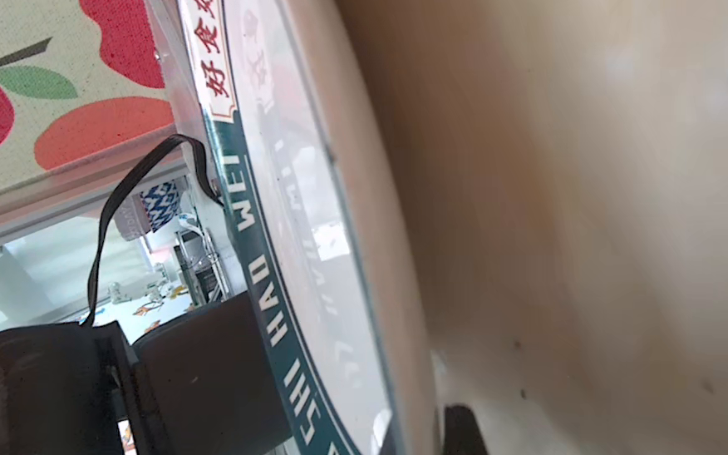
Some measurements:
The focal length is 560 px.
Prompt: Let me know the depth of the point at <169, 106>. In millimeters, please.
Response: Around 566 mm

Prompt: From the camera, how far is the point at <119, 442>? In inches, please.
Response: Around 8.3 in

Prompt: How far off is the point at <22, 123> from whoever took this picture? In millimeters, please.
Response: Around 502 mm

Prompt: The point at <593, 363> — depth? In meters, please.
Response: Around 0.077 m

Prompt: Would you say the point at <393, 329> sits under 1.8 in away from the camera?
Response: No

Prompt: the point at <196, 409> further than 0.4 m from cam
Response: No

